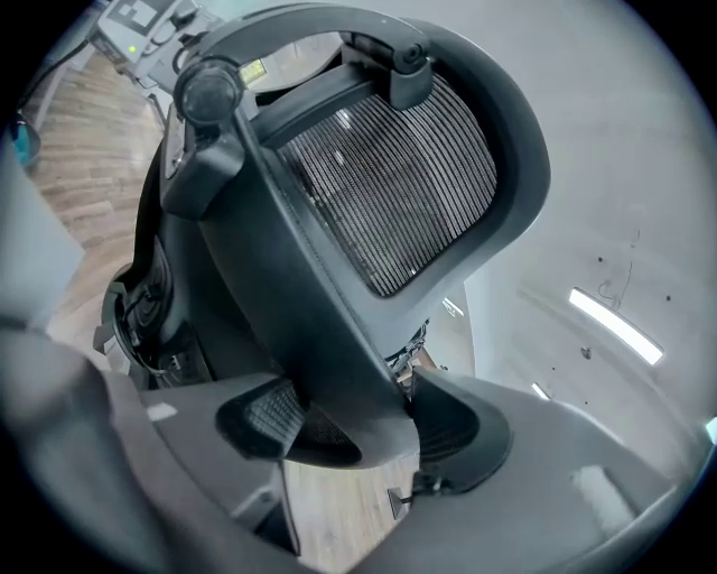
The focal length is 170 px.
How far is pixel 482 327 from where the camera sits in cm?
275.6

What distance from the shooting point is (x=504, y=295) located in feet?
7.864

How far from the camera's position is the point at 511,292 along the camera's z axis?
235.9cm

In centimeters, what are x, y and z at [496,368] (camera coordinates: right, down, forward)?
(370.7, 227.3, 357.9)

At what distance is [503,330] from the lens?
9.299 ft

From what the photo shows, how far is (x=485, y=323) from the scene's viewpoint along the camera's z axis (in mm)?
2705

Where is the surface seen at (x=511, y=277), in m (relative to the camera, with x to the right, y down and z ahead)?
(2.463, -0.120, 2.218)

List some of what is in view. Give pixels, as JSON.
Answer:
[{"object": "mesh headrest", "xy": [392, 190]}]

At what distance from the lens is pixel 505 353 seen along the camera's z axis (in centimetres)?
324.9

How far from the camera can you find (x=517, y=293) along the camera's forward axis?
2.362 m

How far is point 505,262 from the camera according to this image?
6.881 feet
